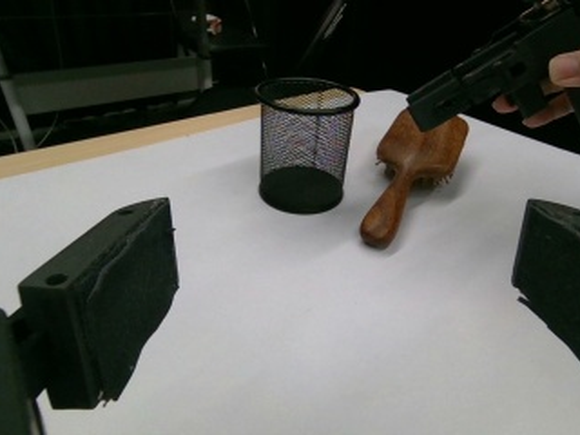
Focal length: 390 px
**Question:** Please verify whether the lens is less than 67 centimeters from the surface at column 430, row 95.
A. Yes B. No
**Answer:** A

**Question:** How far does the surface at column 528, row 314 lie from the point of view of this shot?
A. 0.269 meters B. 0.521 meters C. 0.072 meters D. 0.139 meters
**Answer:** A

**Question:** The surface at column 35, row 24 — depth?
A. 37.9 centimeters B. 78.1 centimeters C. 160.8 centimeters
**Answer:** C

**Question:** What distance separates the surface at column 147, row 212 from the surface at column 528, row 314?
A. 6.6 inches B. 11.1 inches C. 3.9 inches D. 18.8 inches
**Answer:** B

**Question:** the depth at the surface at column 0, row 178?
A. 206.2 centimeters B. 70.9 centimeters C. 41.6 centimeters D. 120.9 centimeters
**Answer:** C

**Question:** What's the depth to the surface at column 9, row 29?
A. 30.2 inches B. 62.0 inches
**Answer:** B

